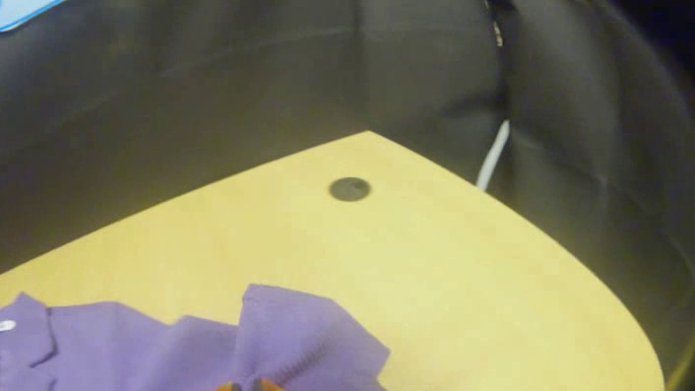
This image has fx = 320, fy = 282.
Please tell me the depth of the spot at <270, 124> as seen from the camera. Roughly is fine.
Depth: 49cm.
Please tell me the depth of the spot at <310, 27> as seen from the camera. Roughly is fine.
Depth: 44cm.
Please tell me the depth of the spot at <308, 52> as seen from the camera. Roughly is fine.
Depth: 46cm.
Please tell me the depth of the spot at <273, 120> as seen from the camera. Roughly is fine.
Depth: 48cm.
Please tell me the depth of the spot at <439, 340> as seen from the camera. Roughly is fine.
Depth: 22cm.
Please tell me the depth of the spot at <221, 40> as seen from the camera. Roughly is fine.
Depth: 37cm.
